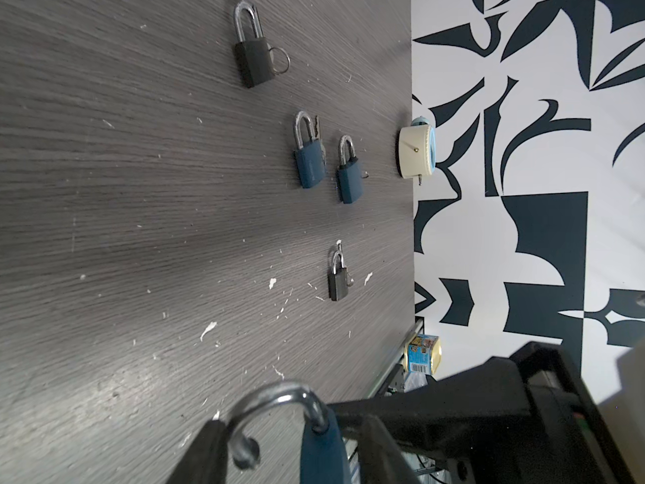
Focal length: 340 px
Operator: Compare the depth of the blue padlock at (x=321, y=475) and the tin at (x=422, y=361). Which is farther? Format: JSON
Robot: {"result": "tin"}
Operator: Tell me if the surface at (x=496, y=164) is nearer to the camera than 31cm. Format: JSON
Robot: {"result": false}
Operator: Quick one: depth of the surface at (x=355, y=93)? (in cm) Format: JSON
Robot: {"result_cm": 44.4}
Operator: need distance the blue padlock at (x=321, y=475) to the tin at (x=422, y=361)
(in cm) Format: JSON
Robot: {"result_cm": 59.4}
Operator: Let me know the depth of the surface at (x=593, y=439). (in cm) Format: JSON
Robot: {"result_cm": 12.5}
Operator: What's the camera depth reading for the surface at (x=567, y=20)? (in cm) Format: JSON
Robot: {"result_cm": 65.3}
